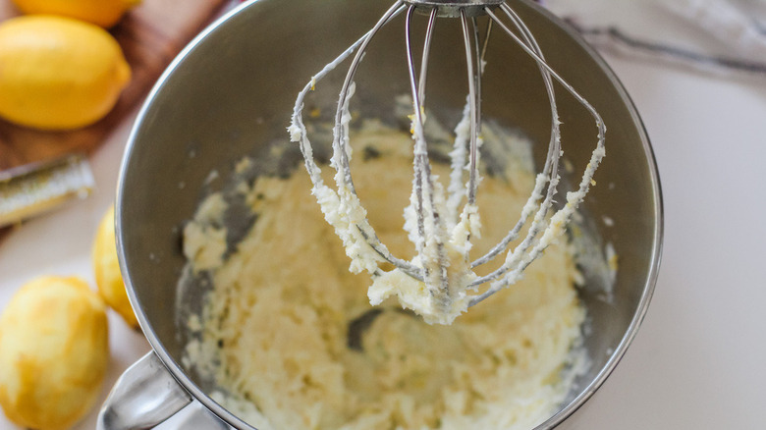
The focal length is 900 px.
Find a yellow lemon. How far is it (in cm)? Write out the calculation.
Location: (111, 270)
Endpoints: (104, 214), (131, 326)
Apparent span = sqrt((131 - 104)^2 + (326 - 214)^2) = 115 px
True span ≈ 6.0 cm
Depth = focal length * true span / apparent span = 900 * 6.0 / 115 = 47.0 cm
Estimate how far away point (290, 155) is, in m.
0.52
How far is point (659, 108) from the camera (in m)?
0.54
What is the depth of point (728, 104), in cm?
54.3
